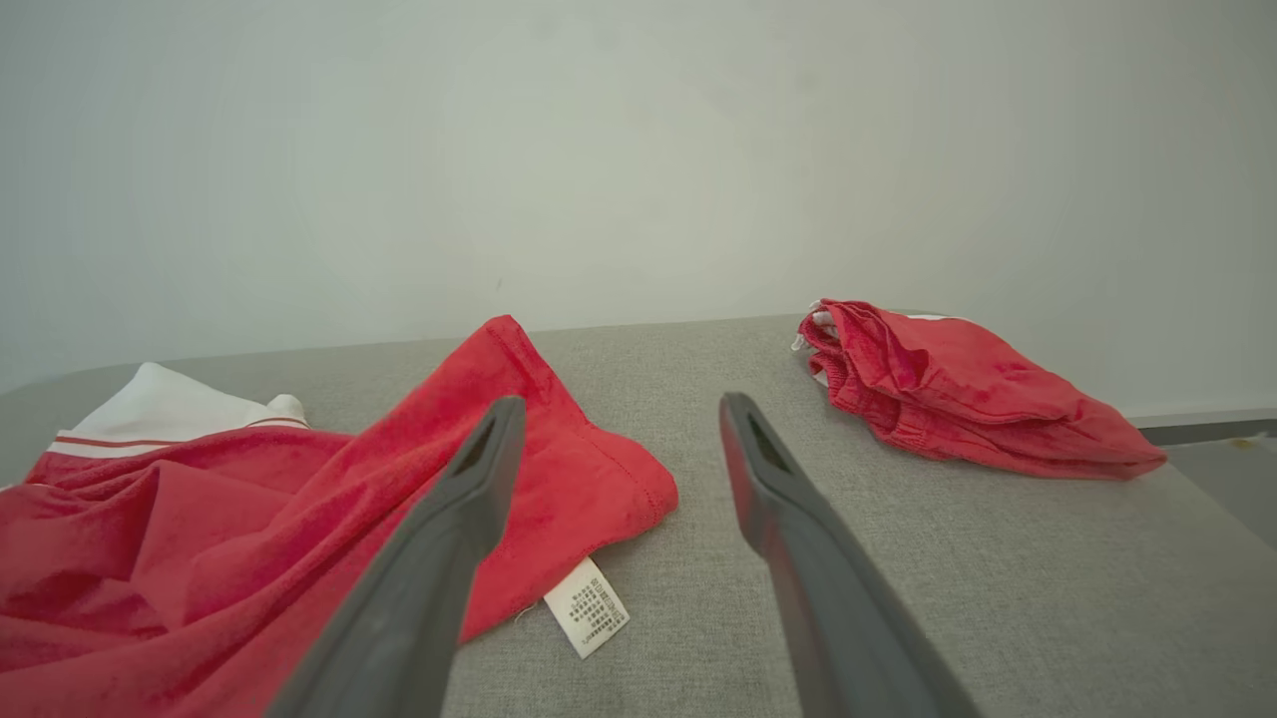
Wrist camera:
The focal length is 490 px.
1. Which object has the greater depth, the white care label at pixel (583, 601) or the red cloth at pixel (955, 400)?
the red cloth
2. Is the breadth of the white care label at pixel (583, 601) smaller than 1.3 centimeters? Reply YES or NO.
NO
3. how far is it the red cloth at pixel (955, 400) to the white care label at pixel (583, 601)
about 213 millimeters
